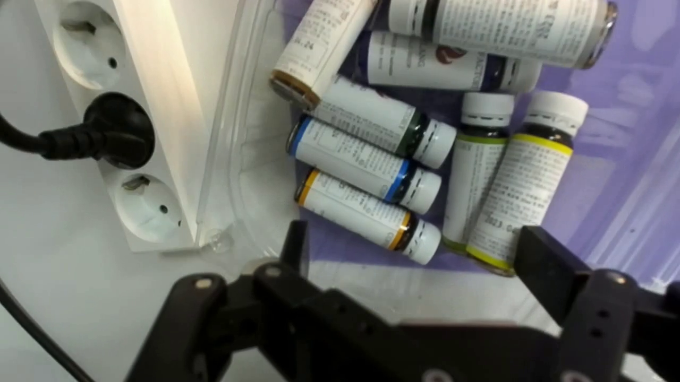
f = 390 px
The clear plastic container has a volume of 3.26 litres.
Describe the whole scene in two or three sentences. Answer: Several small bottles with white caps and printed labels lie in a clear plastic container over a purple surface. To the left is a white power strip with a black plug in one of its sockets. Dark gripper parts reach in along the bottom edge of the photo.
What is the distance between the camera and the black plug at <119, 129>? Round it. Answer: 7 inches
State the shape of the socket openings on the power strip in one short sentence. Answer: The socket openings are round.
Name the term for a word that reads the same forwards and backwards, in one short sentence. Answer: Such a word is called a palindrome.
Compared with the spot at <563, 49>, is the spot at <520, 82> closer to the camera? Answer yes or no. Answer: no
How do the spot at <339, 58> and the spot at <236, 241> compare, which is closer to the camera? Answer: the spot at <339, 58>
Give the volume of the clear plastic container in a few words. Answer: 3.26 litres
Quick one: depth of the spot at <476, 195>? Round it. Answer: 7 inches
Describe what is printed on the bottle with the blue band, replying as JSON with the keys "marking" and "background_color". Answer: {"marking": "lines of small dark text", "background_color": "white"}
